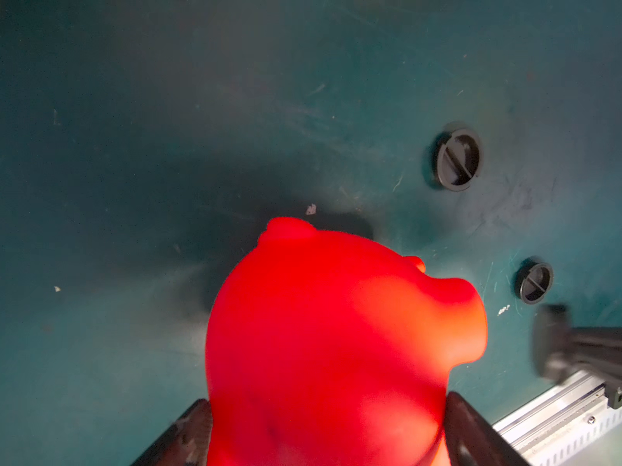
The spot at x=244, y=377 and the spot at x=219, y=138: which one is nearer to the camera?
the spot at x=244, y=377
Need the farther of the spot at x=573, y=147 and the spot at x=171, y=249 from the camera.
the spot at x=573, y=147
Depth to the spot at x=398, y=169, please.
0.160 m
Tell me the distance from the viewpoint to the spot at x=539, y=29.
0.159 m
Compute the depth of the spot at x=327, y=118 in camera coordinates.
0.143 m
